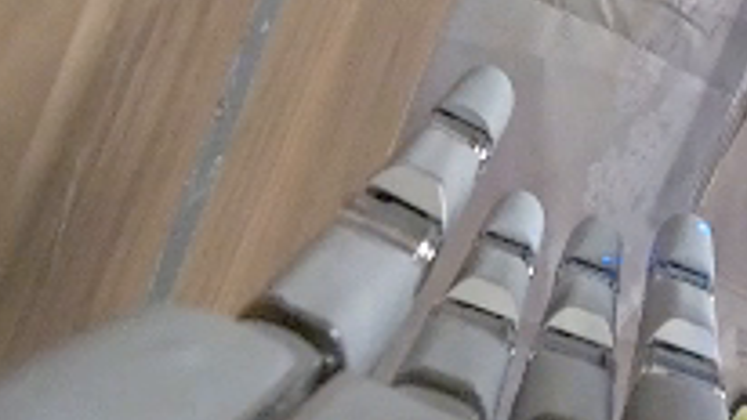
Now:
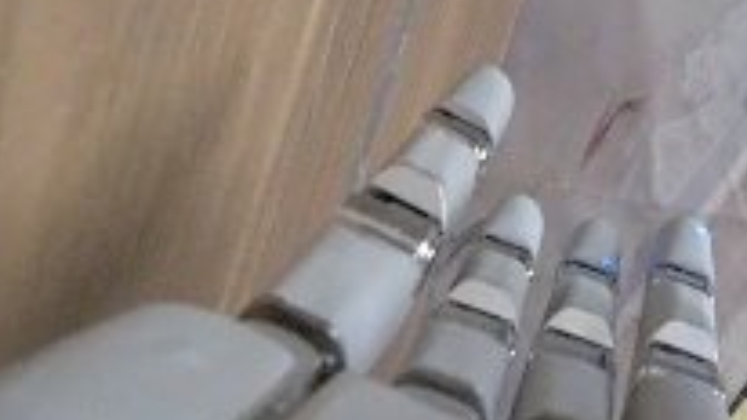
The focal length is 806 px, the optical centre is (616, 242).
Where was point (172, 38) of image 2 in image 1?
out of view
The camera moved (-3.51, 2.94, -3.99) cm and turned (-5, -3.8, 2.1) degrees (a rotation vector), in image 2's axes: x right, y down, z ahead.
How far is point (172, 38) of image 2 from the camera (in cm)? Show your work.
In image 1: out of view, so can't triangulate
Depth by eye ≈ 17.0 cm
